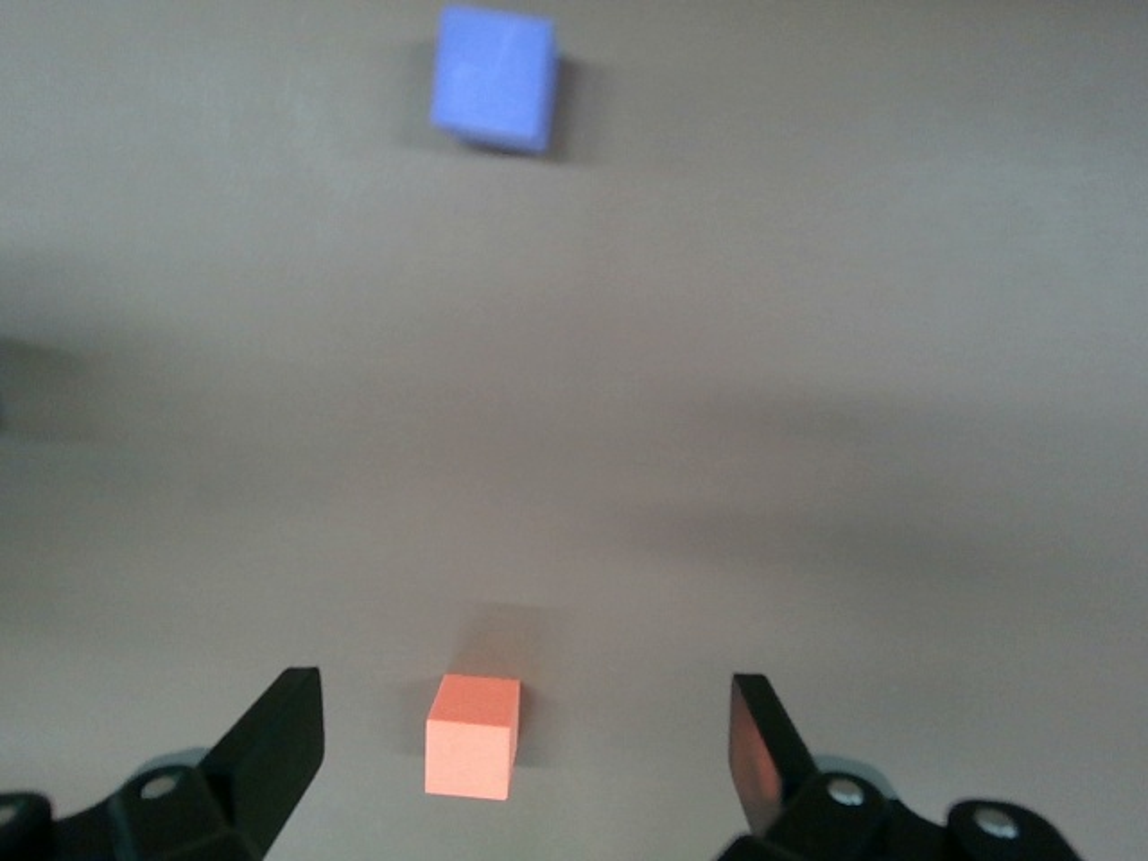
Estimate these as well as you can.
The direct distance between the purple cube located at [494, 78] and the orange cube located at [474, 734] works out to 42.9 centimetres.
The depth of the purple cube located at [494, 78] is 37.9 centimetres.
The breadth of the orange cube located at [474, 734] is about 6.6 centimetres.
